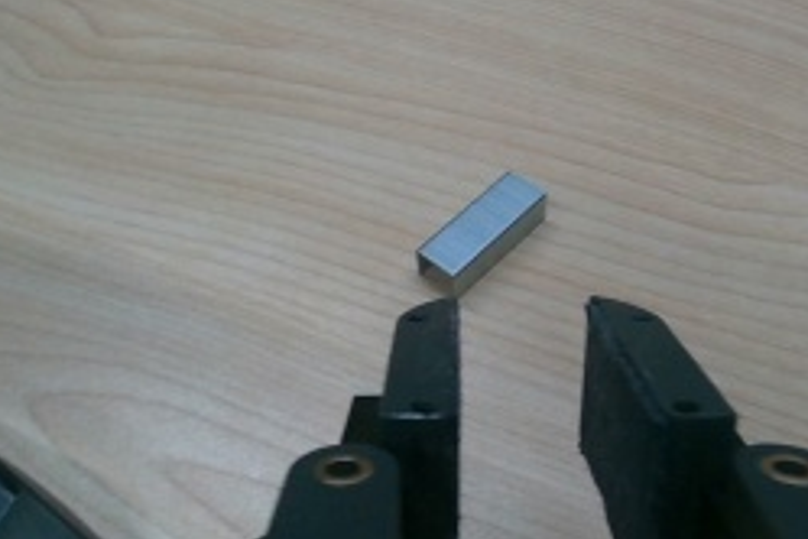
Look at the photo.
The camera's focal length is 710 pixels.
Can the hand, opened 1 inch, get around the strip located at (x=478, y=228)? -> Yes.
Camera distance of the strip located at (x=478, y=228)? -> 6.7 inches.
How big is the strip located at (x=478, y=228) along its longest side? -> 1.4 inches.
